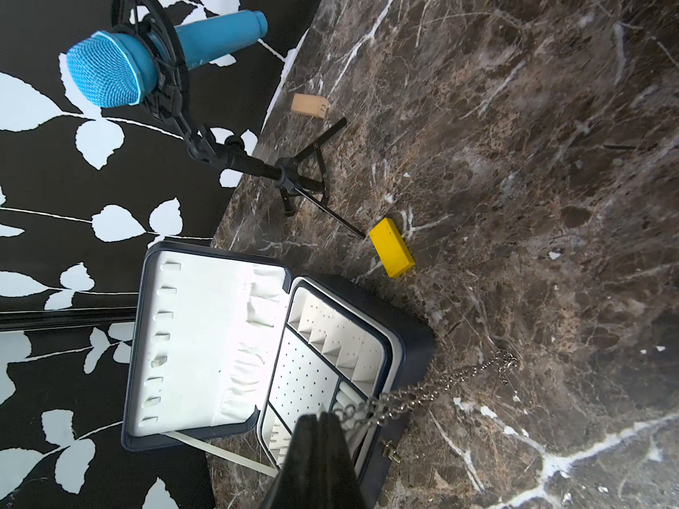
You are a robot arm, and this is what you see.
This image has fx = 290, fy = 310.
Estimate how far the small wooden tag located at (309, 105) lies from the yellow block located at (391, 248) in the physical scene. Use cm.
around 26.1 centimeters
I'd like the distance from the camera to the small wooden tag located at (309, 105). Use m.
around 0.443 meters
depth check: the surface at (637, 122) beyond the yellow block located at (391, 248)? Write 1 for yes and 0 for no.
0
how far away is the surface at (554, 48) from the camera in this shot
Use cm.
around 25.4 centimeters
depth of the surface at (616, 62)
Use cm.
around 22.9 centimeters
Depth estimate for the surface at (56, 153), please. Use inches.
around 17.1 inches
